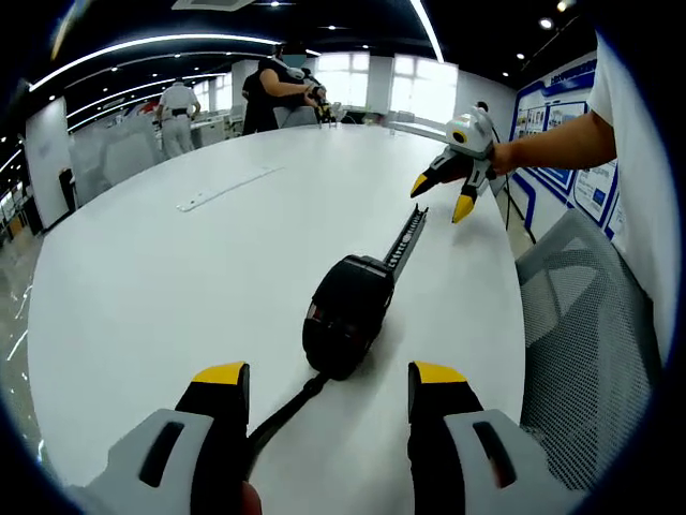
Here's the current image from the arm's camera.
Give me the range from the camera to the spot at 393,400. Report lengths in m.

I'd estimate 0.160 meters.

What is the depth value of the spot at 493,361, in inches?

I'd estimate 7.3 inches.

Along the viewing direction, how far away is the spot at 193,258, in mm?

273 millimeters, roughly.

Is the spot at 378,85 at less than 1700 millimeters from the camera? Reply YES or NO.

NO

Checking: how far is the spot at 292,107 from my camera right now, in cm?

Depth: 126.1 centimeters.

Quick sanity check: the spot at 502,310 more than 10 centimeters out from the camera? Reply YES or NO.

YES

